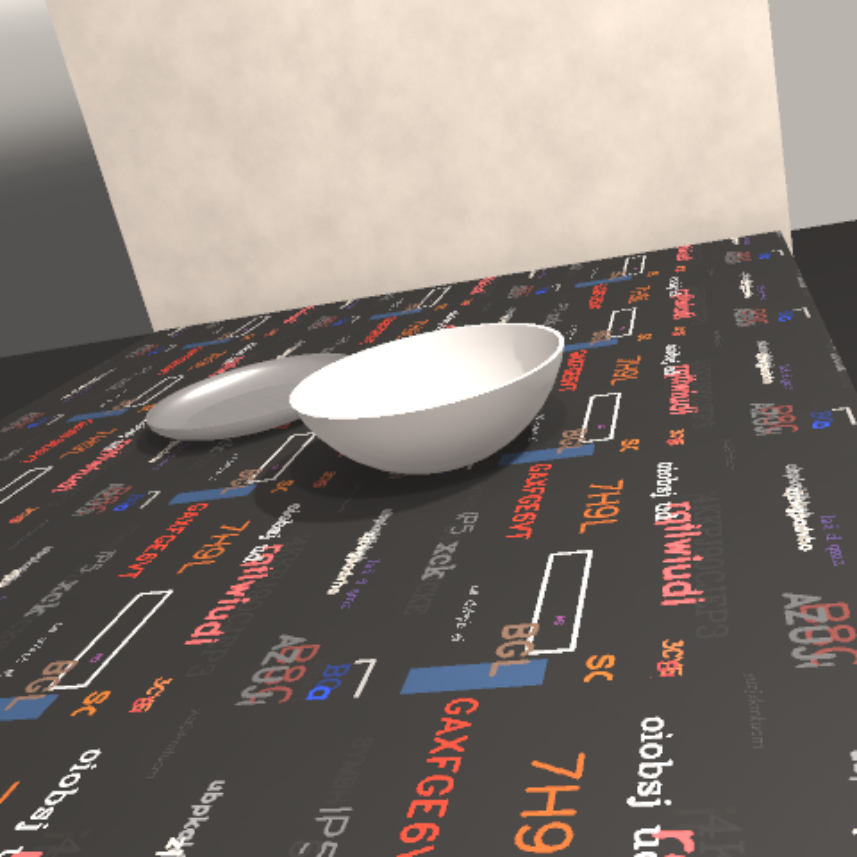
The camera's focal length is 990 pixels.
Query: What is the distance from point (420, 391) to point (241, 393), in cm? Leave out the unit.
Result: 22
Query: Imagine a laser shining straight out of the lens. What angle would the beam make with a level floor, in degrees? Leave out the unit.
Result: 19
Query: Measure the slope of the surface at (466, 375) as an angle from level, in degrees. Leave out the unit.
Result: 52
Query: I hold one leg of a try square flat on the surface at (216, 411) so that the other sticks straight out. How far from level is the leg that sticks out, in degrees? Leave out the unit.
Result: 89
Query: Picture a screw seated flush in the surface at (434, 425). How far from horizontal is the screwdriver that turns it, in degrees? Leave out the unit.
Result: 24
